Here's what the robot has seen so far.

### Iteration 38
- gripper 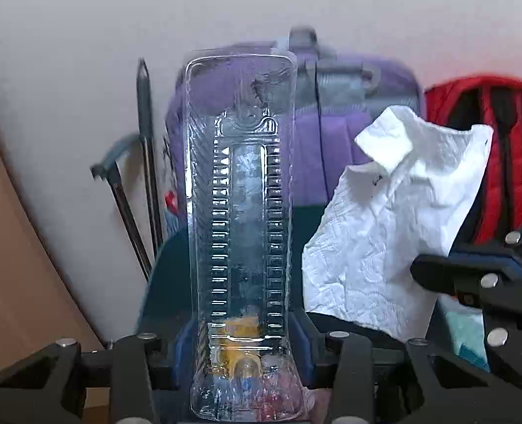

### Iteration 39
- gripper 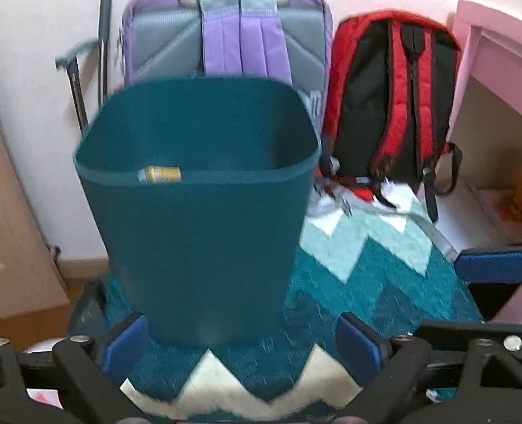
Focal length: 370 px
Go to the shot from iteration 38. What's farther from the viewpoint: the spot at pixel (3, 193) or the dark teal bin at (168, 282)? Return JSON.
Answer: {"result": "spot at pixel (3, 193)"}
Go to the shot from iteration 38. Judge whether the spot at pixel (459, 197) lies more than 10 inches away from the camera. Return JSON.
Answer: {"result": false}
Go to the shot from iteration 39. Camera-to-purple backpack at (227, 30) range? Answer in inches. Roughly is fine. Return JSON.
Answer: {"result_in": 18}
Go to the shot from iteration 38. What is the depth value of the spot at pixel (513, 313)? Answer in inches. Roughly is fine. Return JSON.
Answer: {"result_in": 4}
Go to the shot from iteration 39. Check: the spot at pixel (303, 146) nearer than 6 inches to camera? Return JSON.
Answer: {"result": false}
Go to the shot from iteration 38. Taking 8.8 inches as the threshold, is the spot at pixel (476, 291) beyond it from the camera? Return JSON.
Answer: {"result": false}
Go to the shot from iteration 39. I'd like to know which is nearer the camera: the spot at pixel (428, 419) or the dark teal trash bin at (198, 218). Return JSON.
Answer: {"result": "spot at pixel (428, 419)"}
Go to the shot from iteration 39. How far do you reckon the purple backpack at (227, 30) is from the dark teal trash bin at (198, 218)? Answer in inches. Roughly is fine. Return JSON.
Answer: {"result_in": 11}
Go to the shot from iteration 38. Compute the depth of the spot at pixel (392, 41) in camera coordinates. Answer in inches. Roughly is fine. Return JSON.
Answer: {"result_in": 19}
